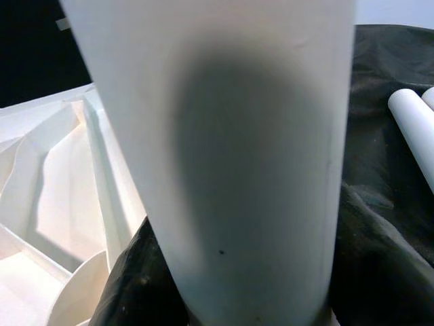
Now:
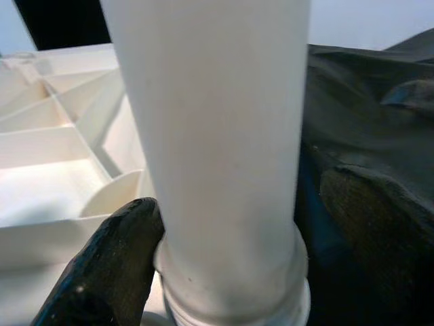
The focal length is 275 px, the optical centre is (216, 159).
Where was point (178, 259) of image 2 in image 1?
out of view
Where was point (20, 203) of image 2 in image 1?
out of view
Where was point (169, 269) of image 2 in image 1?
out of view
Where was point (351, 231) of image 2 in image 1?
on the gripper
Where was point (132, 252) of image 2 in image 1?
on the gripper
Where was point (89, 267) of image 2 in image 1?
on the gripper
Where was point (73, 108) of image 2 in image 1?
out of view
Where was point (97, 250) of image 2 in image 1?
on the gripper
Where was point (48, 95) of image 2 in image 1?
out of view
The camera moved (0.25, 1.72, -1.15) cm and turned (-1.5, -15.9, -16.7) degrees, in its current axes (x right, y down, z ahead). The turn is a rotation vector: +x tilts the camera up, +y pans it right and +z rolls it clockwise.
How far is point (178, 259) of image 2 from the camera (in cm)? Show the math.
In image 1: out of view, so can't triangulate
Estimated depth ~ 7.0 cm
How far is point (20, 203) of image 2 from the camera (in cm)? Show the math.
In image 1: out of view, so can't triangulate
Estimated depth ~ 19.1 cm
